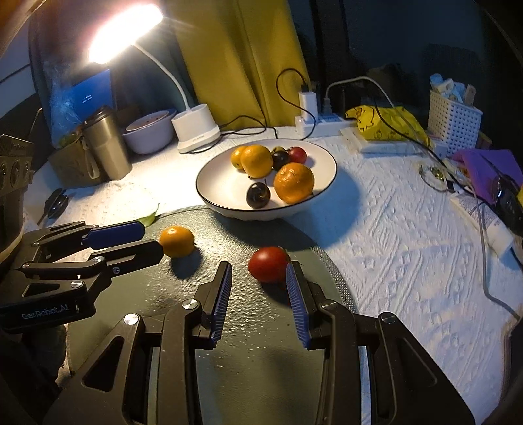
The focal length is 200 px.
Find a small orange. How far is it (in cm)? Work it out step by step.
Pixel: (295, 179)
Edges: (279, 197), (308, 168)
Size in pixels = √((308 - 279)² + (197 - 168)²) = 41 px
Physical size ≈ 4.3 cm
Depth = focal length × physical size / size in pixels = 200 × 4.3 / 41 = 21.0 cm
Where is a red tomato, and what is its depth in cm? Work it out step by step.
Pixel: (267, 263)
Edges: (269, 246), (269, 282)
Size in pixels = 282 - 246 = 36 px
Physical size ≈ 2.8 cm
Depth = focal length × physical size / size in pixels = 200 × 2.8 / 36 = 15.6 cm
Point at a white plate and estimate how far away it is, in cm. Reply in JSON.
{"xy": [222, 186], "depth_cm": 26.9}
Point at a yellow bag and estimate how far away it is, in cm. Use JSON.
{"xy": [373, 128], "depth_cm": 26.3}
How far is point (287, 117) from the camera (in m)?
0.411
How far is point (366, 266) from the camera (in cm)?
15.7
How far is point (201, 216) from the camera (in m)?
0.239
